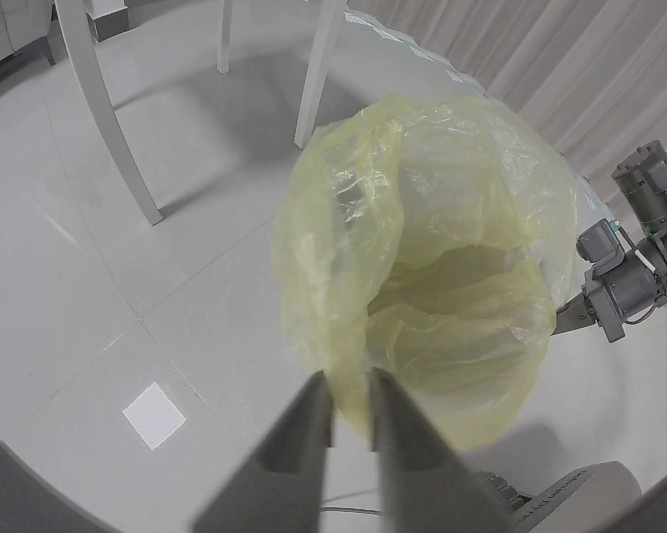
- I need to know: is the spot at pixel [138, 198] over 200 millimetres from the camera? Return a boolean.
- true
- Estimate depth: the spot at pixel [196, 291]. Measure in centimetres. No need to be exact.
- 37 centimetres
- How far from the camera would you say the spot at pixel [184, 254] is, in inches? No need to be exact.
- 15 inches
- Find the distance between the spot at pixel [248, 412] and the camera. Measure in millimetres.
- 327 millimetres
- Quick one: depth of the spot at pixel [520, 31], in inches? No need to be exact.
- 27 inches
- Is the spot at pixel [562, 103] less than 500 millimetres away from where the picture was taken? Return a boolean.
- false
